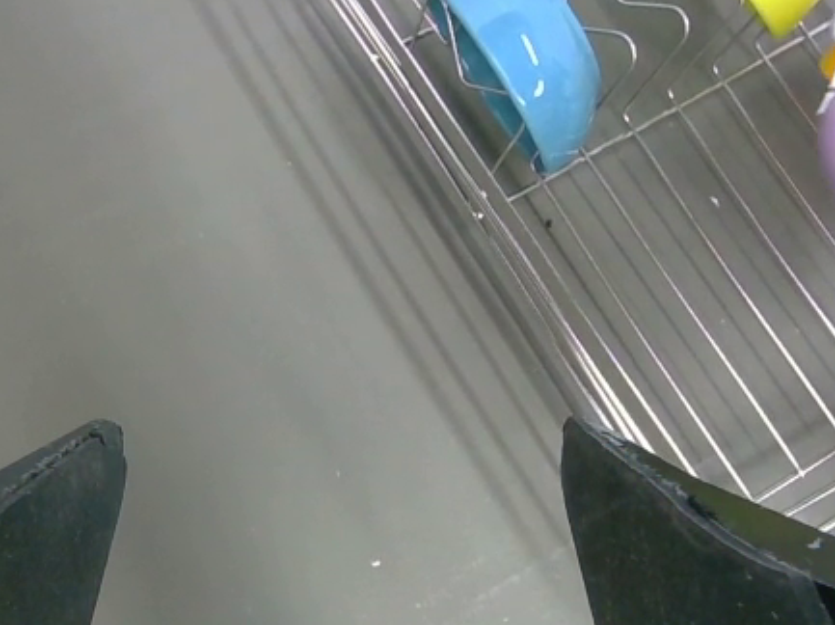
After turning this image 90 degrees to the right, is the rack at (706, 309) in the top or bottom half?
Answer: Bottom
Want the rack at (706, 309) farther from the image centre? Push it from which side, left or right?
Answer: Left
